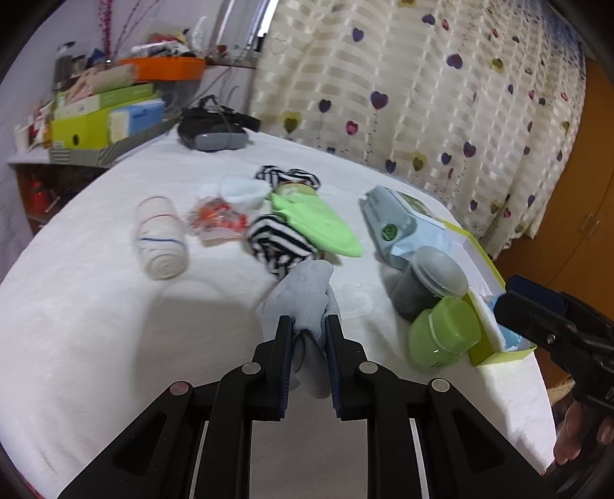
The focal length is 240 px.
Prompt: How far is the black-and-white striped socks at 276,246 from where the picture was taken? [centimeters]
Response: About 19.8 cm

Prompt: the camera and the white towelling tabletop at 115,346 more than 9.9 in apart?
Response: No

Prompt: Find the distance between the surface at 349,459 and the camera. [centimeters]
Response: About 11.5 cm

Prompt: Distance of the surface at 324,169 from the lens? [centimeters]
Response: About 47.0 cm

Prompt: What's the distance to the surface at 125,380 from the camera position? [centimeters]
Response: About 10.7 cm

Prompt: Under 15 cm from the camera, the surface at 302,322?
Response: Yes

